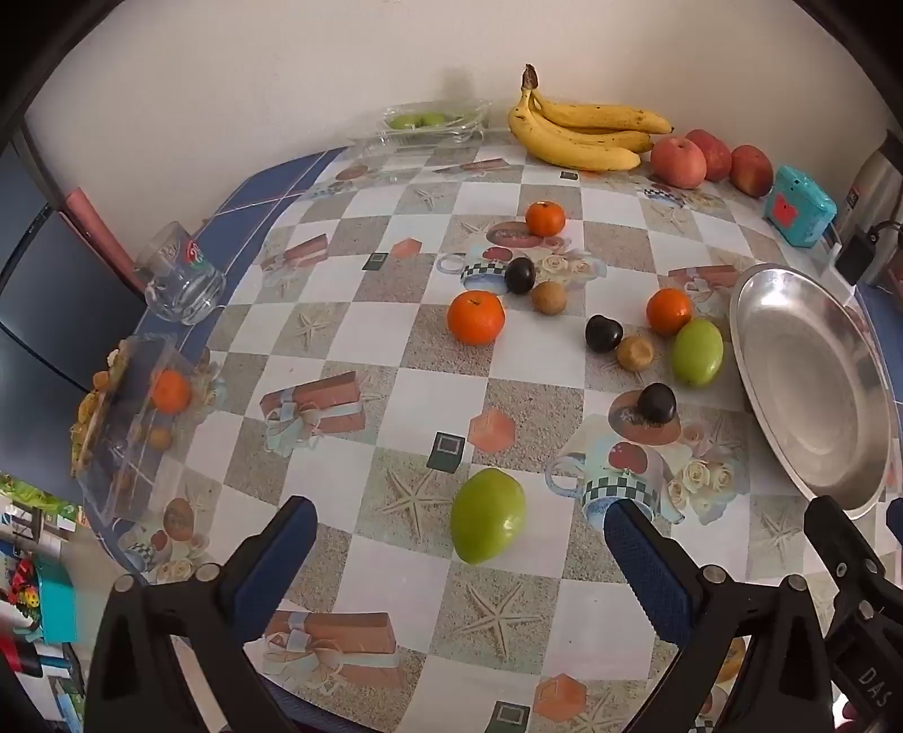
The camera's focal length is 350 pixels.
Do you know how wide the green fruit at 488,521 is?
about 0.049 m
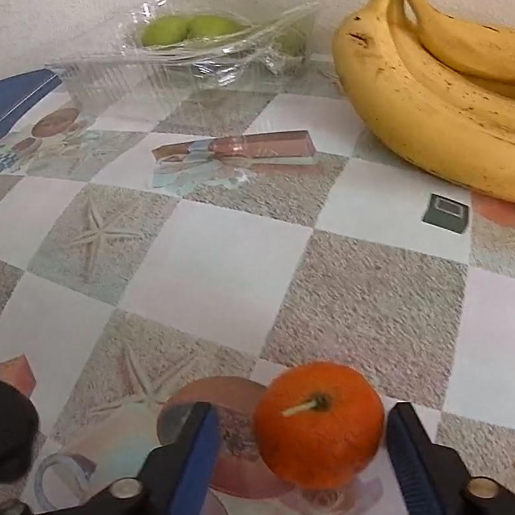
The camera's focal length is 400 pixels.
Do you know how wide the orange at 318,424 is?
about 0.034 m
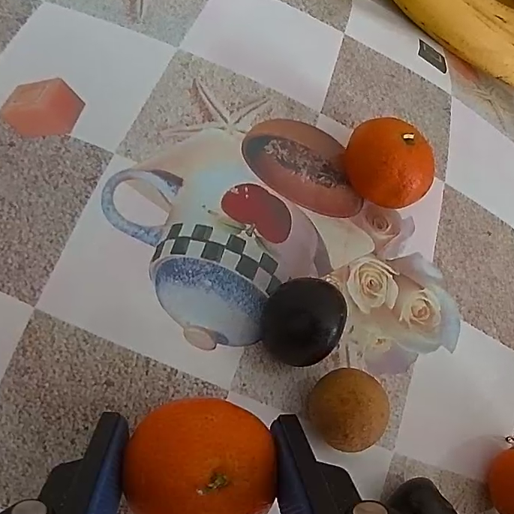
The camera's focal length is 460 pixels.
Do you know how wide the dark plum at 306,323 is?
about 0.026 m
